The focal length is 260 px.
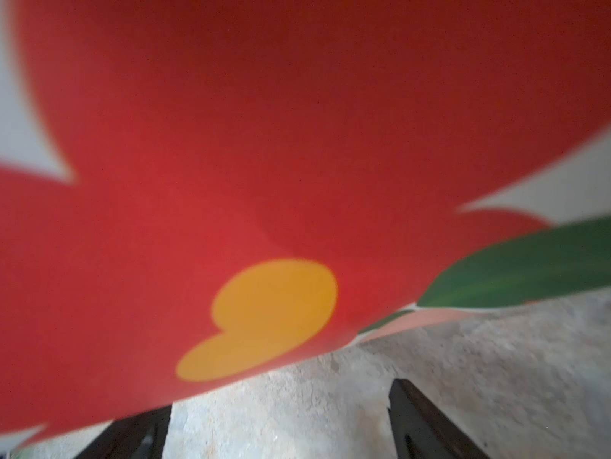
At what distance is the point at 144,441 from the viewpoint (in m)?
0.066

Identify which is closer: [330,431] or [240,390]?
[330,431]

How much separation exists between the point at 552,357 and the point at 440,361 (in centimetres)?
3.9

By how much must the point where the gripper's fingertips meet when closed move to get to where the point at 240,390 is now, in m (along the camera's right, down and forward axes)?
(-0.032, 0.040, 0.066)

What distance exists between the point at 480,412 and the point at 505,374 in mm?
18

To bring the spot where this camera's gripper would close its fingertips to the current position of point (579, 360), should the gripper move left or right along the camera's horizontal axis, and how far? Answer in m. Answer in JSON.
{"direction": "right", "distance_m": 0.115}

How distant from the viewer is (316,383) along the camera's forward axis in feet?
0.459

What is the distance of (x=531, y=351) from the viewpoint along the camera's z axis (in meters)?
0.113

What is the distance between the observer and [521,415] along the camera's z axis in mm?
104

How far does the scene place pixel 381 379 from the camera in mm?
128

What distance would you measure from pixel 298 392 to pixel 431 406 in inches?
3.40

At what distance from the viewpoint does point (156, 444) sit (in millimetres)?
73

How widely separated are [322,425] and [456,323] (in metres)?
0.082

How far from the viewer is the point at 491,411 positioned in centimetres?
10.8

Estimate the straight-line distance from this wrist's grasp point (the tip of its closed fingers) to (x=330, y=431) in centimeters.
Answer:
5.8

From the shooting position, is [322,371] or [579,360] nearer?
[579,360]

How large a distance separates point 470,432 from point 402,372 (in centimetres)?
3.0

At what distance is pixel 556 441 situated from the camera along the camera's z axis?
98 mm

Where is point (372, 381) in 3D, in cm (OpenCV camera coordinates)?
(3.3, 7.2, 12.9)

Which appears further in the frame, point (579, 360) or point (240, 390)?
point (240, 390)

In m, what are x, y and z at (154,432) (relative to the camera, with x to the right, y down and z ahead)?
(-0.047, 0.059, 0.071)

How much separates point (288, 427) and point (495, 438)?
0.304 feet

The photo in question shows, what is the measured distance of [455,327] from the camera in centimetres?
12.7

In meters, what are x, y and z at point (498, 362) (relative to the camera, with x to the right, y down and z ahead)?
(0.081, 0.053, 0.115)
